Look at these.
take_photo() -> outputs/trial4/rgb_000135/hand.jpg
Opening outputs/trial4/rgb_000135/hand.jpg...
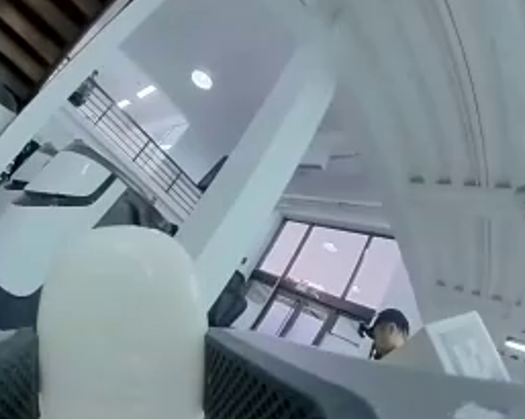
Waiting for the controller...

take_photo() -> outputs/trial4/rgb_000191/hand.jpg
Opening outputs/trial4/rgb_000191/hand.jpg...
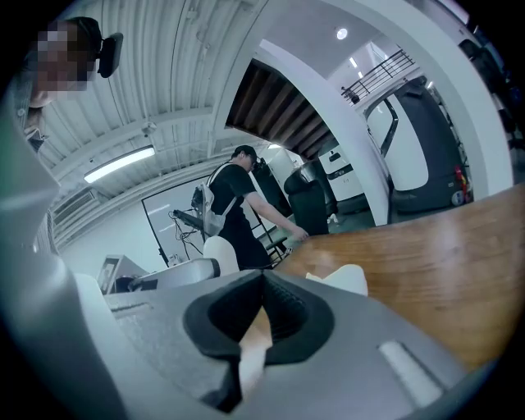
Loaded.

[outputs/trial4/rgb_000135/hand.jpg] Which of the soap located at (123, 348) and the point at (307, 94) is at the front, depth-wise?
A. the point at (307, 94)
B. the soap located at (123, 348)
B
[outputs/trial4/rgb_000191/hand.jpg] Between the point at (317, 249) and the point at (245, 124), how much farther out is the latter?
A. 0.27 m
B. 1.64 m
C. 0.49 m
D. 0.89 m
B
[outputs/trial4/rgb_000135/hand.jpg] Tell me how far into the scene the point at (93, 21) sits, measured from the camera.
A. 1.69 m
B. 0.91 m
A
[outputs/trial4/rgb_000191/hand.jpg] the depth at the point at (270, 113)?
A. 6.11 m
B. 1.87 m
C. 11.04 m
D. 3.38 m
B
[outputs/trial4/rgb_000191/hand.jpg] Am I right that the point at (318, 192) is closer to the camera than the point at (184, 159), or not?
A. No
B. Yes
B
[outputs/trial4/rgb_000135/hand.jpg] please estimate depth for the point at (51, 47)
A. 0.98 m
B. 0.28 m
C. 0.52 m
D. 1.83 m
D
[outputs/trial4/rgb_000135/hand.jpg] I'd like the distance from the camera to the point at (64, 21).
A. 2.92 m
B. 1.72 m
B
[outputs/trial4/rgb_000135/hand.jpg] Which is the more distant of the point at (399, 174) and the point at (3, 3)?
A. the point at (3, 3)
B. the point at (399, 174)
B
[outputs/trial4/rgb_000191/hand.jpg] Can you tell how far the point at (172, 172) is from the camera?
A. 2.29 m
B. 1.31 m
A
